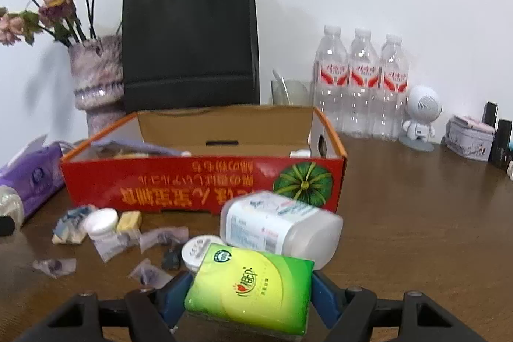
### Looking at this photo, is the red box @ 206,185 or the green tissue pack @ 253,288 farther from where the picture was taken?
red box

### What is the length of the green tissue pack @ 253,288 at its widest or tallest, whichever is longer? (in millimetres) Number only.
54

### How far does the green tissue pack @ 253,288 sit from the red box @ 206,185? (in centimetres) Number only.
17.0

